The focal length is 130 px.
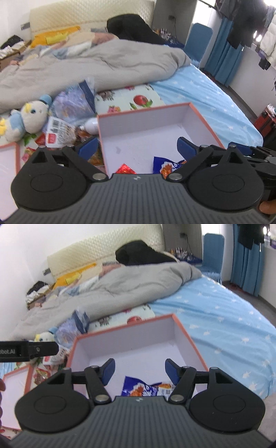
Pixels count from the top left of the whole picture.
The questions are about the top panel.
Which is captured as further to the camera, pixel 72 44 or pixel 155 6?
pixel 155 6

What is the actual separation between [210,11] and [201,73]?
1.427 m

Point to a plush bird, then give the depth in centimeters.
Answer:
(29, 117), 33.9 centimeters

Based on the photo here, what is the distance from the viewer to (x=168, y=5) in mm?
1527

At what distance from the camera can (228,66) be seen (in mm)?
1756

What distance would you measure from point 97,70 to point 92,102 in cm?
27.0

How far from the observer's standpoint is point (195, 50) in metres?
1.548

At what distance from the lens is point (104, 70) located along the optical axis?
0.647 m

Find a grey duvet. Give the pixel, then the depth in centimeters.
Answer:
[103, 69], 65.9 centimeters

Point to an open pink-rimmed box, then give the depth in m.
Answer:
(203, 120), 0.399 m

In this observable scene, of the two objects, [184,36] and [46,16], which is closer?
[46,16]

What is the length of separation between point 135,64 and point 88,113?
0.427 m

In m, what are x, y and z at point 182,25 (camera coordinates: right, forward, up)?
(0.692, 1.603, 1.266)

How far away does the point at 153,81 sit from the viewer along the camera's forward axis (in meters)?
0.704

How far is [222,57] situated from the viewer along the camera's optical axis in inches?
70.42

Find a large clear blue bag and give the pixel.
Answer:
[74, 103]

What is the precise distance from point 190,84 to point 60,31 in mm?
1605

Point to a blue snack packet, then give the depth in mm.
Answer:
(168,166), 366 mm

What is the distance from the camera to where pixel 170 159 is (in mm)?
407

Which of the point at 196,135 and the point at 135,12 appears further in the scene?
the point at 135,12

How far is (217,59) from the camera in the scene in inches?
75.61

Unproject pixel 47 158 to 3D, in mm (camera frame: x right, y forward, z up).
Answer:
(-61, 67, -35)

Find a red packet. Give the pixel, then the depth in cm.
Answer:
(125, 169), 34.7 cm
